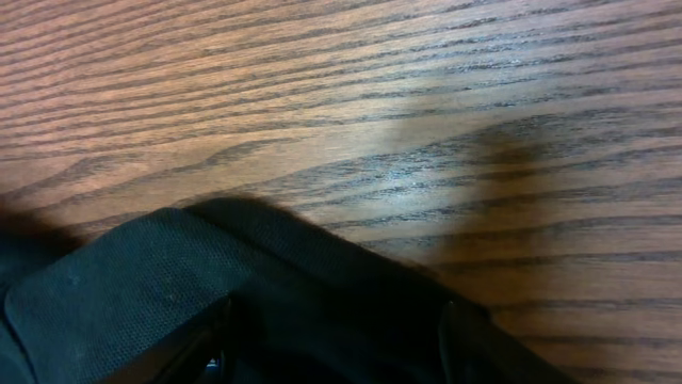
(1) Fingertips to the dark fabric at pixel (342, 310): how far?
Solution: 0.4 cm
